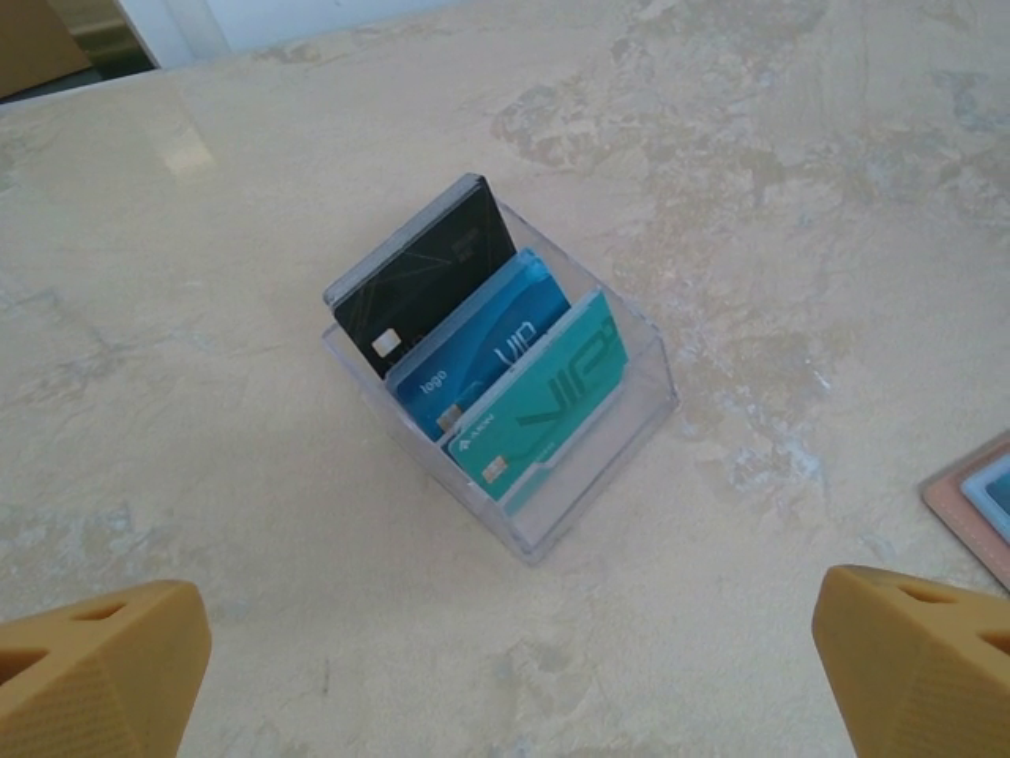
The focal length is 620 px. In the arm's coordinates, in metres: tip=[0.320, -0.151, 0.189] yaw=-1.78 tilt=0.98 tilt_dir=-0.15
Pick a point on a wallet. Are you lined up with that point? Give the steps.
Wallet: at (965, 506)
Where the gripper would land if it went straight down: (535, 680)
Offset right in the image ≈ 0.184 m
Offset up in the image ≈ 0.066 m
Image right, in the arm's axes = (cos(yaw), sin(yaw)) = (cos(-1.78), sin(-1.78)) = (-0.208, -0.978)
Image up, in the arm's axes = (-sin(yaw), cos(yaw)) = (0.978, -0.208)
Move = offset right · image right + offset up · image up = 0.184 · (-0.208, -0.978) + 0.066 · (0.978, -0.208) = (0.026, -0.194) m
Target = tip + move = (0.320, -0.151) + (0.026, -0.194) = (0.346, -0.345) m
Distance to move = √(0.026² + (-0.194)²) = 0.196 m
Lined up (within 0.02 m)? 0.196 ≥ 0.02, so no
